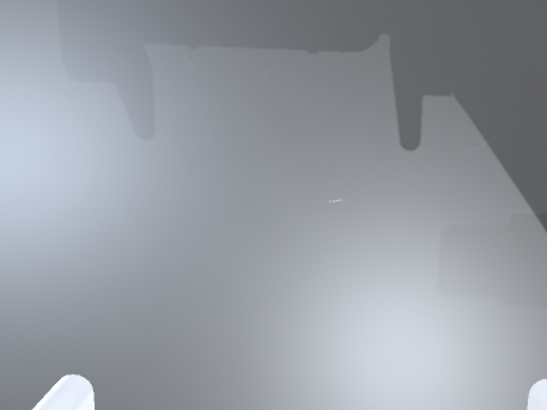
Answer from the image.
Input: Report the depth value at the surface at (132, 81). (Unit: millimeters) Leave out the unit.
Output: 228
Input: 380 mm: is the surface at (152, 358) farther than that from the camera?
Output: no
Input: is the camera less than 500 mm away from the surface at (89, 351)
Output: yes
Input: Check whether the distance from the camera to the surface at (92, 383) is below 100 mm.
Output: no
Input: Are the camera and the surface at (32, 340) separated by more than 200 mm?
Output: yes
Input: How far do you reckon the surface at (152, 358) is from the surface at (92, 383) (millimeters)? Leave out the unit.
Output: 27
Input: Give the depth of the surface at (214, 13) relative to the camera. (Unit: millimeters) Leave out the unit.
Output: 221
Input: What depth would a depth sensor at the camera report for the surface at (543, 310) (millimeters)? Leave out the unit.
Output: 222
